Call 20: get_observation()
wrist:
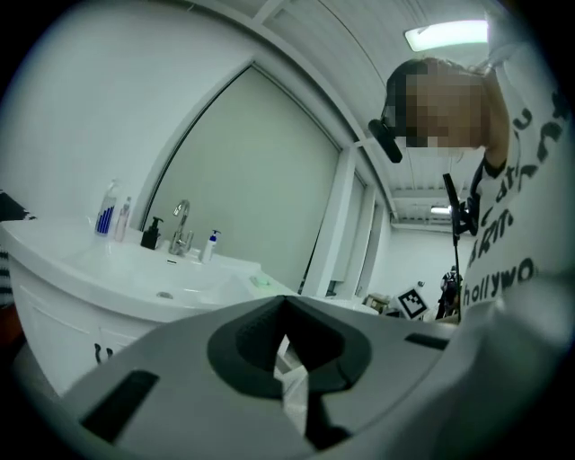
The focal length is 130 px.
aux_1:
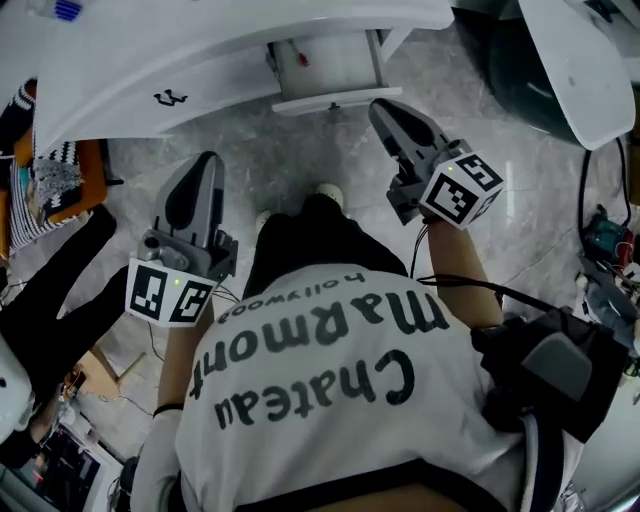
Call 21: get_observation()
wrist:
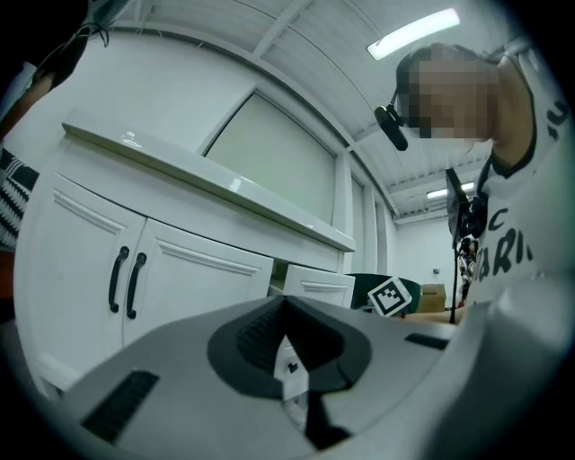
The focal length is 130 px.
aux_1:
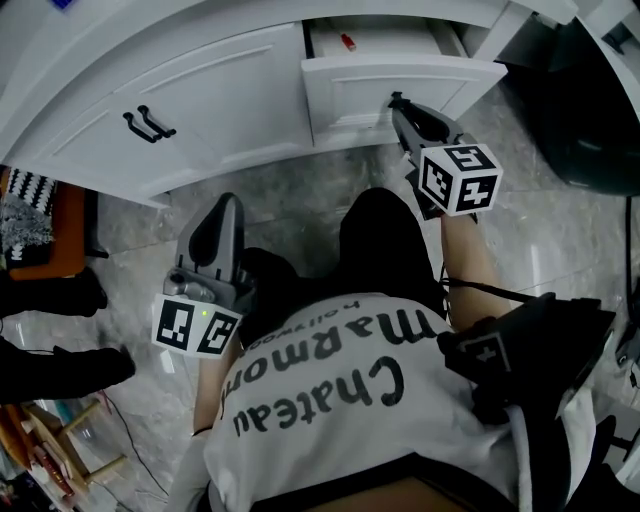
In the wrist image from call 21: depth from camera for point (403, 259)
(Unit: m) 2.89 metres.
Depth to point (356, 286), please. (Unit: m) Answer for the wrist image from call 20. 1.89 metres.
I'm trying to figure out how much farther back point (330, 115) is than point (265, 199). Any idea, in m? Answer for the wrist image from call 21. 1.16 metres.
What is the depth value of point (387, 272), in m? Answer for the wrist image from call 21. 2.25 metres.
